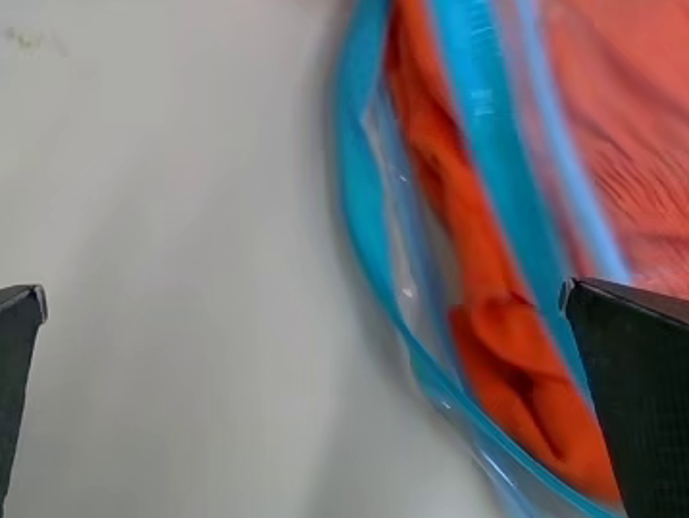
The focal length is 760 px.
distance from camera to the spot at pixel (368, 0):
24.0 cm
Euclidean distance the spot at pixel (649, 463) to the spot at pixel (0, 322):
7.3 cm
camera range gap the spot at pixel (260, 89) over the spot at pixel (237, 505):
7.1 cm
